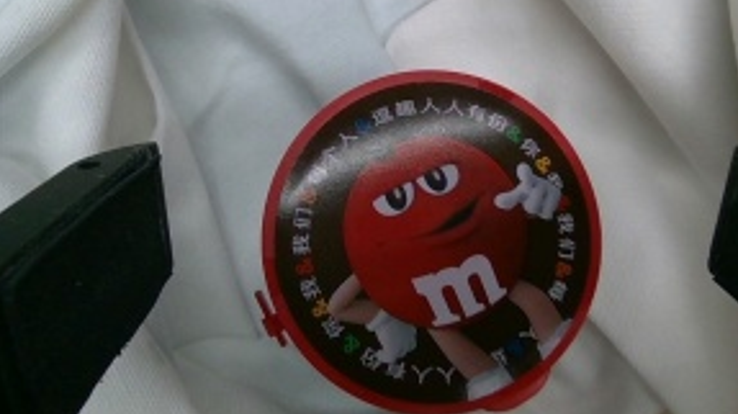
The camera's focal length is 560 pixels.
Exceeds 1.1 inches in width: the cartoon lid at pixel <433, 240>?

Yes

